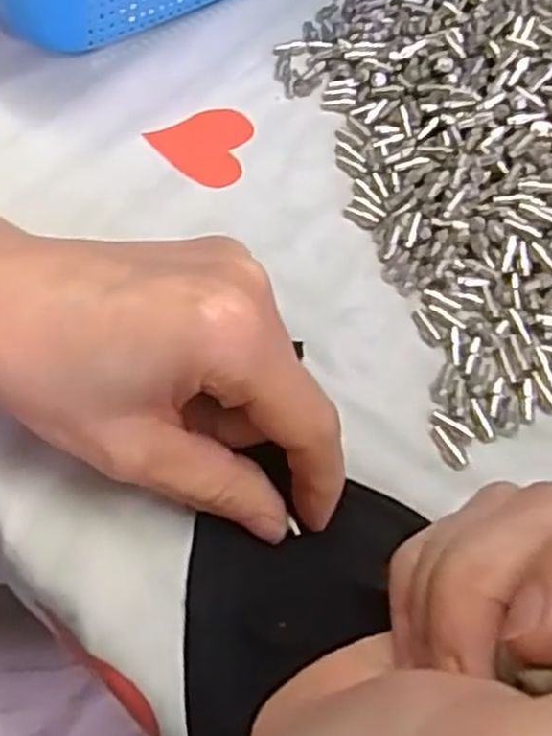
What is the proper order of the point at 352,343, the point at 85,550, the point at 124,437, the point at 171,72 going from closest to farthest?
the point at 124,437
the point at 85,550
the point at 352,343
the point at 171,72

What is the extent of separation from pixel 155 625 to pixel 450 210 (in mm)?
162

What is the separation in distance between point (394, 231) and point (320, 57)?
0.091m

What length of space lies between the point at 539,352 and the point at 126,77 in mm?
188

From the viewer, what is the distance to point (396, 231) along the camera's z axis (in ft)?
0.903

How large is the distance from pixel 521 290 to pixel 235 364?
0.126m

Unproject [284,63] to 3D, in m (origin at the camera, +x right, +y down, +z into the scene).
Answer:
(0.004, -0.130, 0.311)

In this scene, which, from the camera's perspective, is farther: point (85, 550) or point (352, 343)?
point (352, 343)

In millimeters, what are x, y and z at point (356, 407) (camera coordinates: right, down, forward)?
(24, 10, 250)

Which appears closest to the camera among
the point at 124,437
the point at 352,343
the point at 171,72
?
the point at 124,437

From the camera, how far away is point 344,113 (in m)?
0.301

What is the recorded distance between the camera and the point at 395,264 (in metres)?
0.272

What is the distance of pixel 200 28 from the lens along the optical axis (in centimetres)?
31.8

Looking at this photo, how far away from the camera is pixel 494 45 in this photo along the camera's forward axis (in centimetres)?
29.3

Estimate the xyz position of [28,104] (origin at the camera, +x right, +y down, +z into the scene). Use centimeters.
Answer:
(-10.1, -10.6, 29.0)

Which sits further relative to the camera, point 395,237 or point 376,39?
point 376,39

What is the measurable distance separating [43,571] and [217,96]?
0.614 feet

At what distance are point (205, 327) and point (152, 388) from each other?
0.021m

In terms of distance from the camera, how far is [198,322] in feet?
0.605

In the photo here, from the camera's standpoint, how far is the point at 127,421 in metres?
0.197

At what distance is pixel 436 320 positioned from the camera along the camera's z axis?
0.264m

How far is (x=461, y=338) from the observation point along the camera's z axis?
26.1cm

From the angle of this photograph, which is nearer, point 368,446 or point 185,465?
point 185,465
